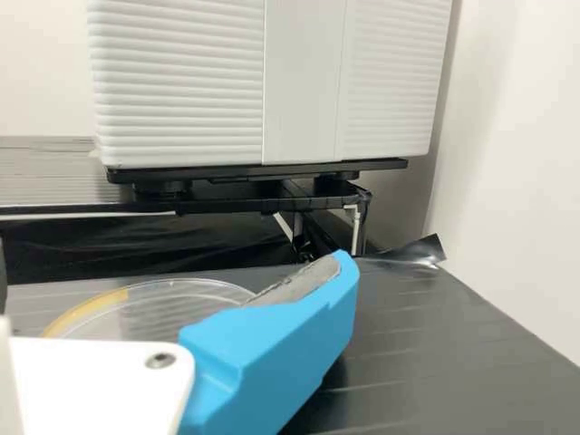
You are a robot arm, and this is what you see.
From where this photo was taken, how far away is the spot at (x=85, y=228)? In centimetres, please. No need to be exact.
74 cm
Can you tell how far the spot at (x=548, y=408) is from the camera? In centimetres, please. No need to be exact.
14 cm
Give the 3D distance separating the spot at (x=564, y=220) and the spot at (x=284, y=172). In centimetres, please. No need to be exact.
23 cm
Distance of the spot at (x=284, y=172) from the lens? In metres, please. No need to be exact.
0.38 m
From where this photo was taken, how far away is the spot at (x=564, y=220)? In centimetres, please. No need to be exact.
31 cm
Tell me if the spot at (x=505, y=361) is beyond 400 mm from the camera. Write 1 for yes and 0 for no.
0
